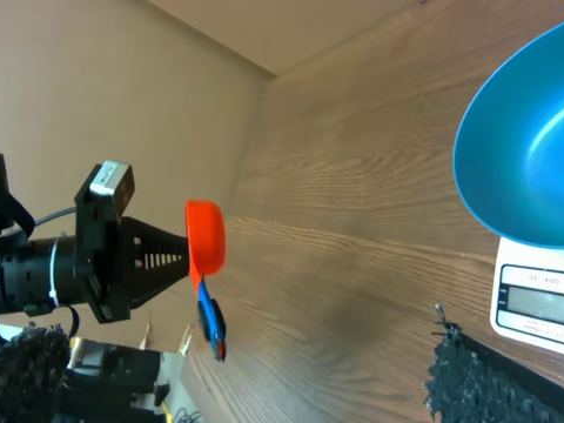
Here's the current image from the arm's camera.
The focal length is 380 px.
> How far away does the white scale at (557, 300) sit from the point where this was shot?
0.314 m
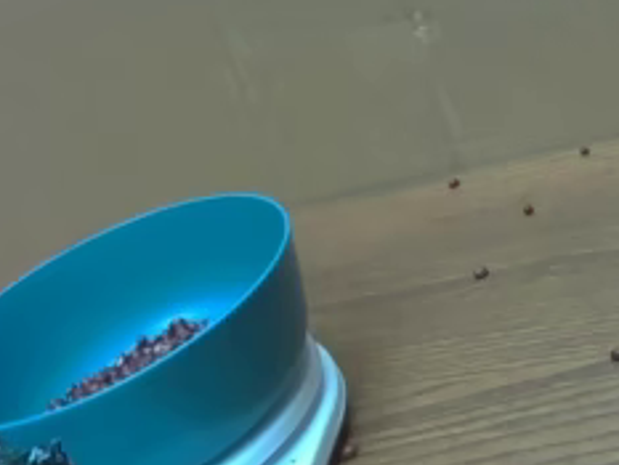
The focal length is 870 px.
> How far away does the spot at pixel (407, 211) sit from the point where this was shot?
0.616 m
